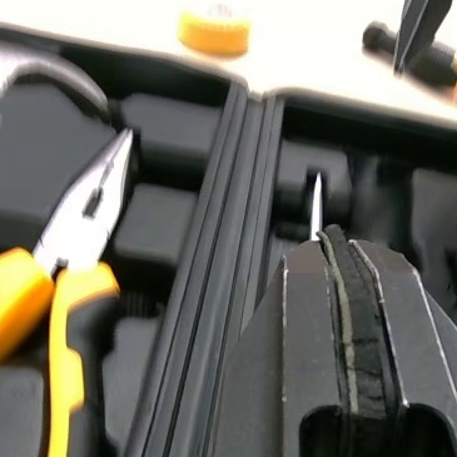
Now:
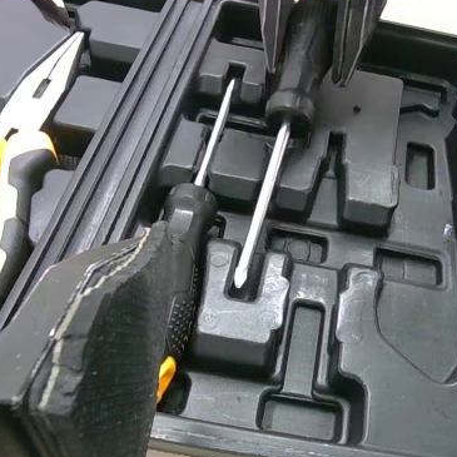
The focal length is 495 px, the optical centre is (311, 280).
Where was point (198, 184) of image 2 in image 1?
hidden
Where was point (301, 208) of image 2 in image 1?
hidden
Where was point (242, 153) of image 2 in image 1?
hidden
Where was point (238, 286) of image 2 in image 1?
out of view
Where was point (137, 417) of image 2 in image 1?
on the gripper
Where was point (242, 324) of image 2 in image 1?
out of view
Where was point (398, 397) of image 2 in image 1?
out of view
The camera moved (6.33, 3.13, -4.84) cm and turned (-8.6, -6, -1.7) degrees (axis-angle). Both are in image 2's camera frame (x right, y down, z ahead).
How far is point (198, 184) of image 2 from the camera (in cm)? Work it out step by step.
Same point in image 1: hidden, so can't triangulate
Depth by eye ≈ 19.8 cm
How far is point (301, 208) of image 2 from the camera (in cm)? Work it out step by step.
Same point in image 1: hidden, so can't triangulate
Depth by eye ≈ 20.7 cm
